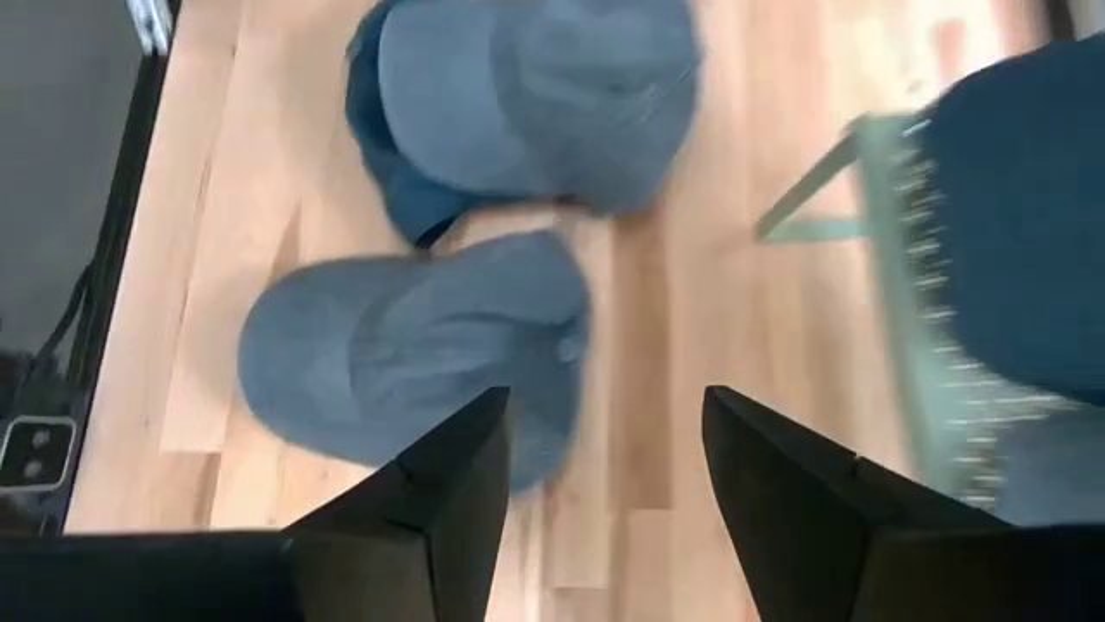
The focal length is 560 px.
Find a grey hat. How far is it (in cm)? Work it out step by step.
Position in the image: (385, 336)
Endpoints: (247, 319), (578, 367)
Apparent size = √((578 − 247)² + (367 − 319)²) = 334 px
True size ≈ 21.9 cm
Depth = focal length × true size / apparent size = 560 × 21.9 / 334 = 36.7 cm
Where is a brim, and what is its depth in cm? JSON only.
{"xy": [458, 140], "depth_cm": 38.8}
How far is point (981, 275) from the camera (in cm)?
23.2
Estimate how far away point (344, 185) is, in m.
0.430
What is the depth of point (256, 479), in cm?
37.7
